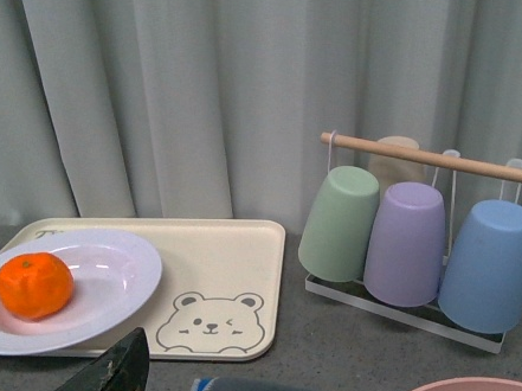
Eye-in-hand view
Input: How big is the gap between the gripper tips and the cup rack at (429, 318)?
Output: roughly 43.6 centimeters
